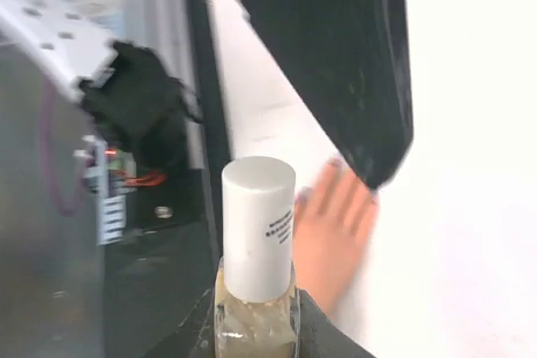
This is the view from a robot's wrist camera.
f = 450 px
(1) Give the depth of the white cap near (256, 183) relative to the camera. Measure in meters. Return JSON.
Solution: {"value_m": 0.094}
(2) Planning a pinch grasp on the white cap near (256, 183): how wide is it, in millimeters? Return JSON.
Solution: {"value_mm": 16}
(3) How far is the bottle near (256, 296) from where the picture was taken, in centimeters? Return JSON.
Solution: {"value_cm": 10.7}
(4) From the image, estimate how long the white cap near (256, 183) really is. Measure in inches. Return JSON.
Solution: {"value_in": 1.3}
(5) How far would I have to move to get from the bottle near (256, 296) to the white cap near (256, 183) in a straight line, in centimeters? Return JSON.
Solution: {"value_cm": 2.8}
